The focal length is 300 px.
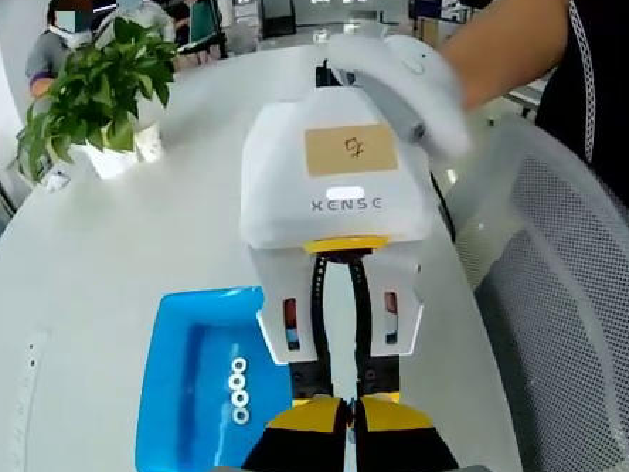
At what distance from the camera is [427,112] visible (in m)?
0.09

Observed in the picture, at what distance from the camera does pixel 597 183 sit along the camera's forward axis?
0.580ft

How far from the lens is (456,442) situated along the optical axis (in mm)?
178

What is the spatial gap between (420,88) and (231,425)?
26.3 cm

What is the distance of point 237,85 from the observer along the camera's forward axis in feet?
2.98

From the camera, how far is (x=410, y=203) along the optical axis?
0.08 meters

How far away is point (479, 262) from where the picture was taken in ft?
1.07

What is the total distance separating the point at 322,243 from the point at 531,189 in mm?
290

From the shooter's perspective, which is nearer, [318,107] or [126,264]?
[318,107]

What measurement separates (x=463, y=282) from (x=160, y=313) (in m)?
0.30

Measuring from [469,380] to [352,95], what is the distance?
24.6cm

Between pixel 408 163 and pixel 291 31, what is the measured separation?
18.892 feet

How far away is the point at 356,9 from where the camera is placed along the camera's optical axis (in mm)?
4071

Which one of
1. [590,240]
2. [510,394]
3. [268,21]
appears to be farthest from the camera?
[268,21]

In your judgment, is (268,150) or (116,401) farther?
(116,401)

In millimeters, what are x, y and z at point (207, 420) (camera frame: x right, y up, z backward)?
(-99, -157, -214)

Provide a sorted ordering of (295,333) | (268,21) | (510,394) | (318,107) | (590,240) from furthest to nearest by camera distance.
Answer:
(268,21) → (510,394) → (590,240) → (295,333) → (318,107)

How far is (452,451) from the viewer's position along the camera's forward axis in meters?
0.17

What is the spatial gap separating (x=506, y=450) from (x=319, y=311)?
0.682ft

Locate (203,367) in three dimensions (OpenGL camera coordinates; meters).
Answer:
(-0.109, -0.121, -0.250)

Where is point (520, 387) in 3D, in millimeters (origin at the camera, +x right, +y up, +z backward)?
(195, -143, -208)

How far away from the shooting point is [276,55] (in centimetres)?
125.3

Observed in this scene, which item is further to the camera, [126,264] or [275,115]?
[126,264]
